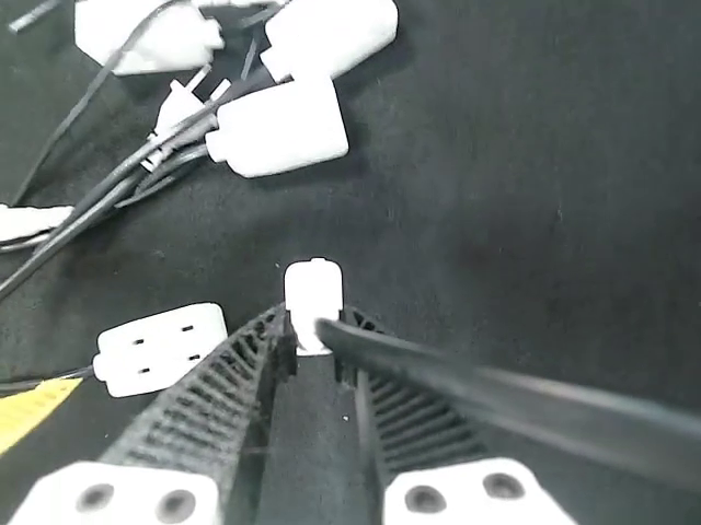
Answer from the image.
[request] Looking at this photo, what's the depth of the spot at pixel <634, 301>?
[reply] 0.194 m
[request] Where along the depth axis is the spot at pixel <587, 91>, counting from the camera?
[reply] 0.202 m
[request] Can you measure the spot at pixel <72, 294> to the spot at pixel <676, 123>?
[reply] 0.265 m
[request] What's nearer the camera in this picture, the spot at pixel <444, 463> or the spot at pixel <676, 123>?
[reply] The spot at pixel <444, 463>
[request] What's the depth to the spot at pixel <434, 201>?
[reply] 0.207 m
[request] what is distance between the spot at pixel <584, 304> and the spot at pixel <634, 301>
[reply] 0.019 m
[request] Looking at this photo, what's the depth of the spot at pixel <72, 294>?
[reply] 0.226 m
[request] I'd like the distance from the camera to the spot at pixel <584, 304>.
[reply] 0.197 m
